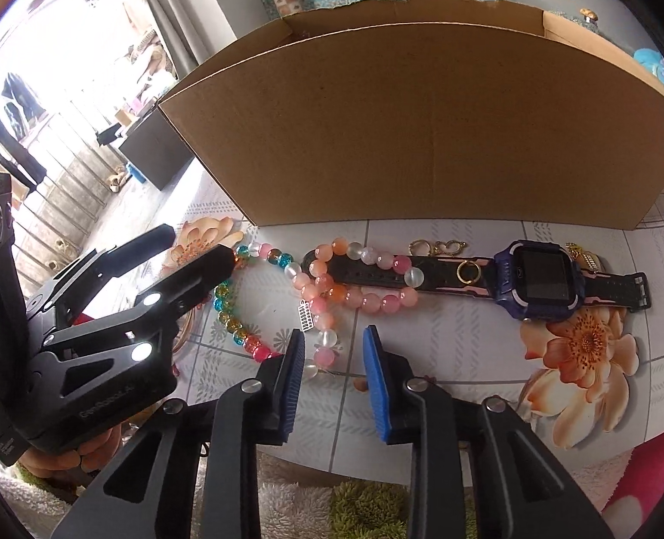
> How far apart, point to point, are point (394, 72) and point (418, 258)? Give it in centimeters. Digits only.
9.1
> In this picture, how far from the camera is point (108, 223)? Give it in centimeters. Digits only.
140.4
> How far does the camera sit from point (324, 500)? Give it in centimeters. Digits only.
9.3
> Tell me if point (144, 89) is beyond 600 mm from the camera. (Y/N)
Y
